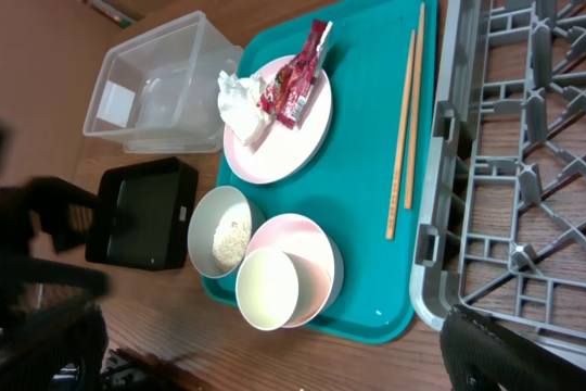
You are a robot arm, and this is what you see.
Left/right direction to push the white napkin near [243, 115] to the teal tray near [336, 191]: right.
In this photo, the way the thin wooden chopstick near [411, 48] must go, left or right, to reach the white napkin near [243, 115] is left.
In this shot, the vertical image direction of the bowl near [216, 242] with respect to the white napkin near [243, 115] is down.
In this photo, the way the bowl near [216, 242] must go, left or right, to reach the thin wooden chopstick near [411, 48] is right.
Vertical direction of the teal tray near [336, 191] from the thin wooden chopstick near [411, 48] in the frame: down
